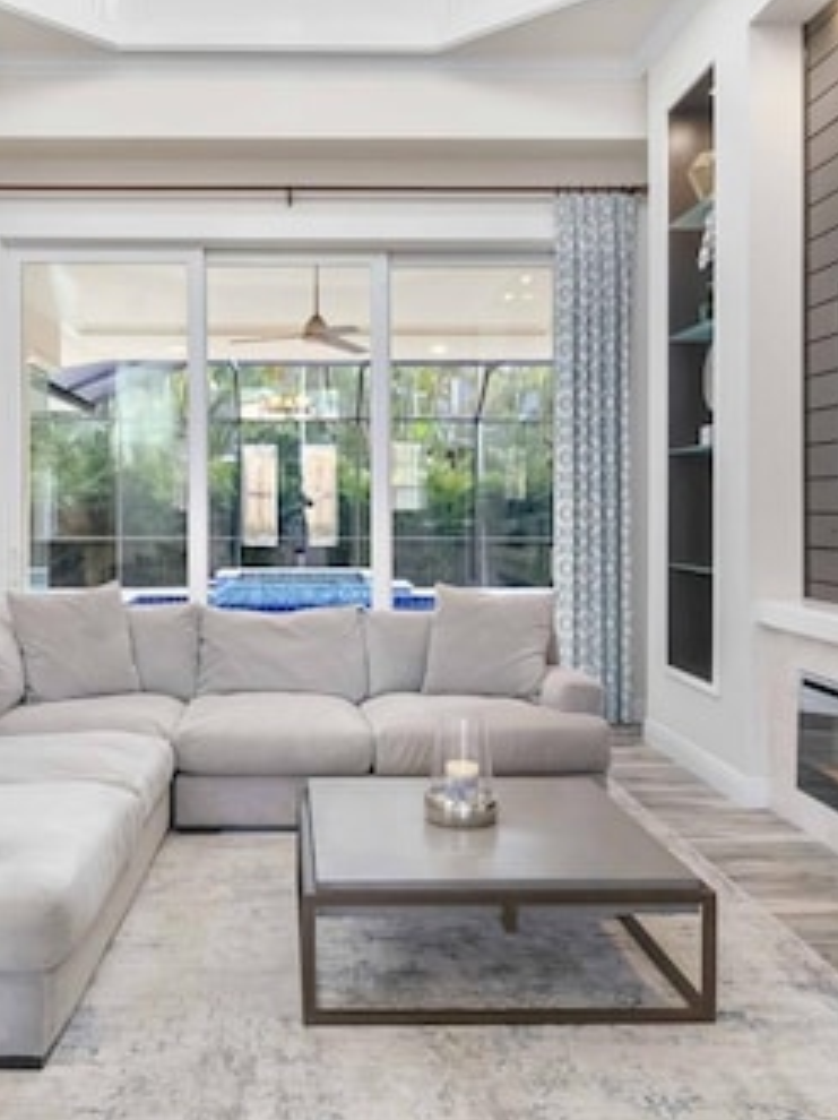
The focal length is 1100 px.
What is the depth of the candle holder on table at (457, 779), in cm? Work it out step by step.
Opposite edges: (461, 714), (461, 829)
Physical size ~ 30.6 cm
Apparent size = 829 - 714 = 115 px
Distance = focal length * physical size / apparent size = 1100 * 30.6 / 115 = 292.7 cm
